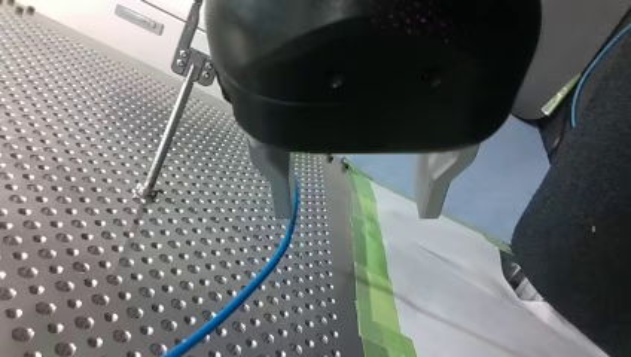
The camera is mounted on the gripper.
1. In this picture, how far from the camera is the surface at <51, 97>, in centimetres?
about 44.8 centimetres
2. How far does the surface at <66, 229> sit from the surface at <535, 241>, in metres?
about 0.691 metres
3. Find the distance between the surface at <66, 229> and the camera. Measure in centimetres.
about 29.0 centimetres
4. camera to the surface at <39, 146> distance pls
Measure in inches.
about 14.2 inches
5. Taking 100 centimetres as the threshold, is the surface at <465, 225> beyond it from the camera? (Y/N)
N
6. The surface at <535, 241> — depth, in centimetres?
about 74.7 centimetres
